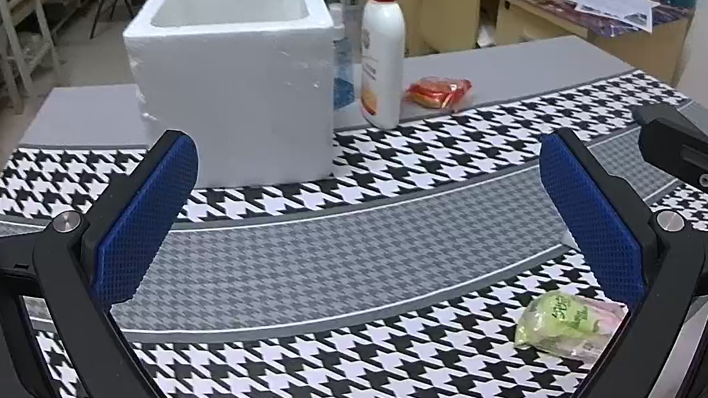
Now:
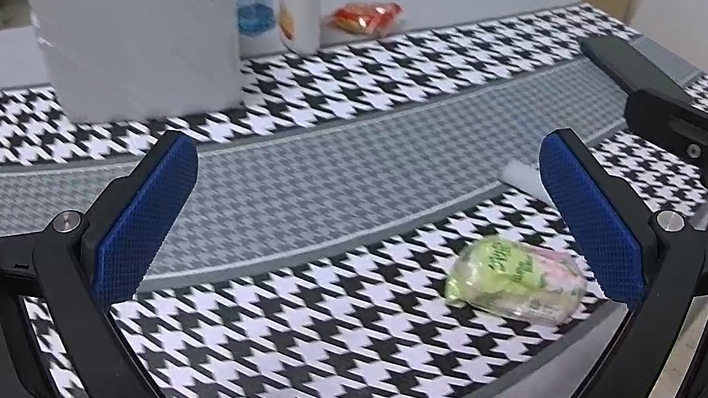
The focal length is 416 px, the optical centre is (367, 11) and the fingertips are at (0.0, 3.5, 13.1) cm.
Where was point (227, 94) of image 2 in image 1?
[319, 166]
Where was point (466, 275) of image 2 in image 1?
[532, 323]
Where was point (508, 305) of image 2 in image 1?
[566, 347]
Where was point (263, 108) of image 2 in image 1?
[351, 179]
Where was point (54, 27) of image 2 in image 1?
[158, 102]
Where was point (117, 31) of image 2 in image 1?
[222, 111]
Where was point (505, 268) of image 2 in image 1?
[565, 316]
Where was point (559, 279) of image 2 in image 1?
[609, 325]
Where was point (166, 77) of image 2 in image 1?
[263, 151]
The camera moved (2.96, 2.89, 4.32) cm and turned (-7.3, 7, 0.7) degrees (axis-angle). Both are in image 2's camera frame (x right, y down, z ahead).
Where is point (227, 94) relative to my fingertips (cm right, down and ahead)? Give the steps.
Match in image 1: (319, 166)
Lens distortion: too large to triangulate
Depth ~ 33.5 cm
Right of the camera ~ -11.9 cm
Down from the camera ~ 7.1 cm
From the fingertips = (right, down, depth) - fingertips = (-11.9, 7.1, 33.5) - (0.0, 3.5, 13.1) = (-11.9, 3.6, 20.4) cm
Between the fingers? no
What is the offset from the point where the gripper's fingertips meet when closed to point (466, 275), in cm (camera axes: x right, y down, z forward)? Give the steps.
Match in image 1: (532, 323)
Lens distortion: too large to triangulate
Depth ~ 19.0 cm
Right of the camera ~ 5.4 cm
Down from the camera ~ 14.5 cm
From the fingertips = (right, down, depth) - fingertips = (5.4, 14.5, 19.0) - (0.0, 3.5, 13.1) = (5.4, 11.0, 5.9) cm
Between the fingers? no
